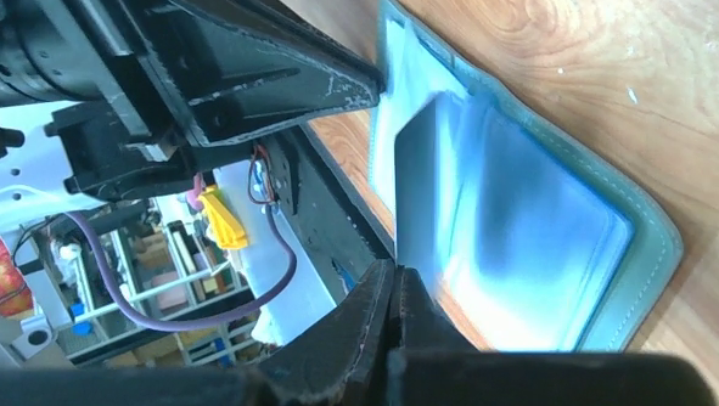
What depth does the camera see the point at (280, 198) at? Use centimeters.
50.3 cm
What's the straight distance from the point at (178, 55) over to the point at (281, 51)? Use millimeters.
43 mm
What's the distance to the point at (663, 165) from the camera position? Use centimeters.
12.2 cm
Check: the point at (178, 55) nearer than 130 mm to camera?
no
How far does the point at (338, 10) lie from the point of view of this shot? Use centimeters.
26.9 cm
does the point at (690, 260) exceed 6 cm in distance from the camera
yes
